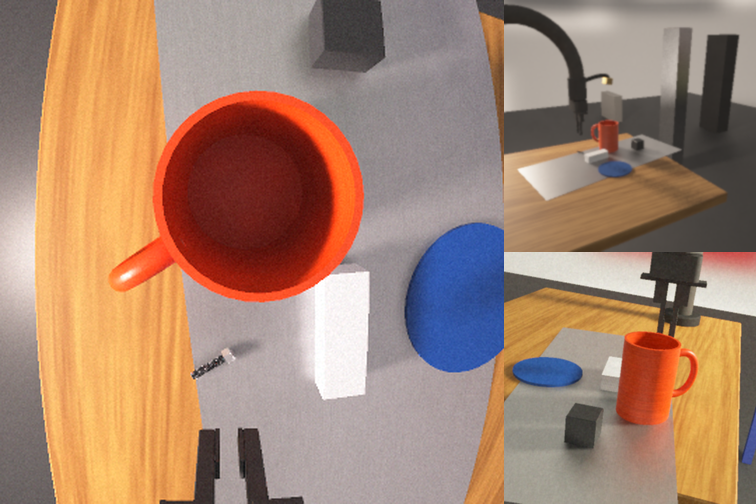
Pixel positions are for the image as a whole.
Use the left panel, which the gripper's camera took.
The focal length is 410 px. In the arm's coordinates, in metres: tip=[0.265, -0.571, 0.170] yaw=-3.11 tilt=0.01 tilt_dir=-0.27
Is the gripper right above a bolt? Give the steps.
Bolt: at (215, 363)
Spot straight below the gripper: (227, 367)
Offset right in the image ~ -0.008 m
Offset up in the image ~ 0.006 m
Image right, in the arm's axes = (cos(yaw), sin(yaw)) = (cos(-3.11), sin(-3.11)) = (-1.000, -0.032)
Image up, in the arm's axes = (-sin(yaw), cos(yaw)) = (0.032, -1.000)
Move = offset right * image right + offset up * image up = -0.008 * (-1.000, -0.032) + 0.006 * (0.032, -1.000) = (0.008, -0.006) m
New position = tip + move = (0.265, -0.571) + (0.008, -0.006) = (0.273, -0.577) m
Length of the move = sqrt(0.008**2 + (-0.006)**2) = 0.010 m
Lined up (within 0.02 m)? 0.010 < 0.02, so yes
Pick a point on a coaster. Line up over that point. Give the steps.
Coaster: at (467, 297)
Spot straight below the gripper: (227, 367)
Offset right in the image ~ 0.152 m
Offset up in the image ~ 0.038 m
Image right, in the arm's axes = (cos(yaw), sin(yaw)) = (cos(-3.11), sin(-3.11)) = (-1.000, -0.032)
Image up, in the arm's axes = (-sin(yaw), cos(yaw)) = (0.032, -1.000)
Move = offset right * image right + offset up * image up = 0.152 * (-1.000, -0.032) + 0.038 * (0.032, -1.000) = (-0.151, -0.043) m
New position = tip + move = (0.265, -0.571) + (-0.151, -0.043) = (0.114, -0.614) m
Length of the move = sqrt((-0.151)**2 + (-0.043)**2) = 0.157 m
Lined up before moving (within 0.02 m)? 0.157 >= 0.02, so no
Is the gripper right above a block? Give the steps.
Block: at (342, 332)
Spot straight below the gripper: (227, 367)
Offset right in the image ~ 0.062 m
Offset up in the image ~ 0.029 m
Image right, in the arm's axes = (cos(yaw), sin(yaw)) = (cos(-3.11), sin(-3.11)) = (-1.000, -0.032)
Image up, in the arm's axes = (-sin(yaw), cos(yaw)) = (0.032, -1.000)
Move = offset right * image right + offset up * image up = 0.062 * (-1.000, -0.032) + 0.029 * (0.032, -1.000) = (-0.061, -0.031) m
New position = tip + move = (0.265, -0.571) + (-0.061, -0.031) = (0.204, -0.602) m
Length of the move = sqrt((-0.061)**2 + (-0.031)**2) = 0.068 m
Lined up (within 0.02 m)? 0.068 >= 0.02, so no
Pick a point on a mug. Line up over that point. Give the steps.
Mug: at (252, 199)
Spot straight below the gripper: (227, 367)
Offset right in the image ~ 0.015 m
Offset up in the image ~ 0.100 m
Image right, in the arm's axes = (cos(yaw), sin(yaw)) = (cos(-3.11), sin(-3.11)) = (-1.000, -0.032)
Image up, in the arm's axes = (-sin(yaw), cos(yaw)) = (0.032, -1.000)
Move = offset right * image right + offset up * image up = 0.015 * (-1.000, -0.032) + 0.100 * (0.032, -1.000) = (-0.012, -0.100) m
New position = tip + move = (0.265, -0.571) + (-0.012, -0.100) = (0.253, -0.671) m
Length of the move = sqrt((-0.012)**2 + (-0.100)**2) = 0.101 m
Lined up before moving (within 0.02 m)? 0.101 >= 0.02, so no
